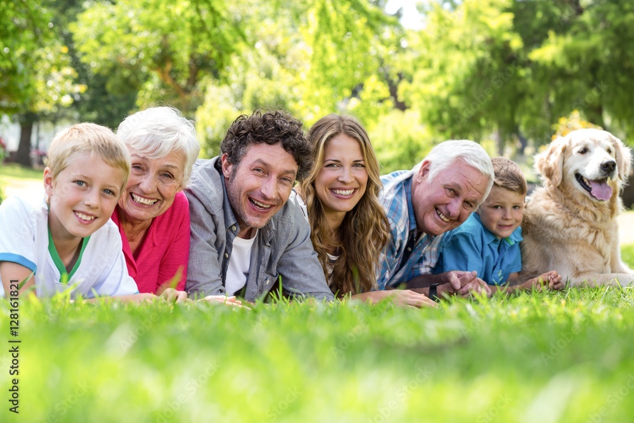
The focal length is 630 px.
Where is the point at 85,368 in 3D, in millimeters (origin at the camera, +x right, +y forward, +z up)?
(-585, 1583, -398)

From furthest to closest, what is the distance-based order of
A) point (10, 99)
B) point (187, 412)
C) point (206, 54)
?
1. point (206, 54)
2. point (10, 99)
3. point (187, 412)

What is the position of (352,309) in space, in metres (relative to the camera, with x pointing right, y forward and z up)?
(0.16, 2.81, -0.44)

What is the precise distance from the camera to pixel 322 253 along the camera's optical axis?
4.78 metres

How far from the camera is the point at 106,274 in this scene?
132 inches

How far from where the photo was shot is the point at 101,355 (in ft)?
5.55

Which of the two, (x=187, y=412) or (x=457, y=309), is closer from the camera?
(x=187, y=412)

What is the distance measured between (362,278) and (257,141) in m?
1.43

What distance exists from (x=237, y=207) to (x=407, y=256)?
1.85m

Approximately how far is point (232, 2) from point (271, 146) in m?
20.2

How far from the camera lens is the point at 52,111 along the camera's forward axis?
1645 inches

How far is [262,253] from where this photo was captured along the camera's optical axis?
4328 millimetres

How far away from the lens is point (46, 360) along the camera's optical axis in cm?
164

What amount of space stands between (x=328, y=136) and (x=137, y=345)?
298 centimetres

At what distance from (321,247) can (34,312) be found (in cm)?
266

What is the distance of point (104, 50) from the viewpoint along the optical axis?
2538 cm

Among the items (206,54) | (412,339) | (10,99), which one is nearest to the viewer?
(412,339)

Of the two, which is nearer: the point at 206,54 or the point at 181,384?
the point at 181,384

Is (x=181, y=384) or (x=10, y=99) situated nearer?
(x=181, y=384)

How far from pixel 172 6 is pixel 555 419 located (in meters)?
11.5

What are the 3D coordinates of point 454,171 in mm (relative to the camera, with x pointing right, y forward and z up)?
(1073, 4867, 311)

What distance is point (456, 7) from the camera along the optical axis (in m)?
19.2

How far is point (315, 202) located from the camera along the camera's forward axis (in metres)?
4.70
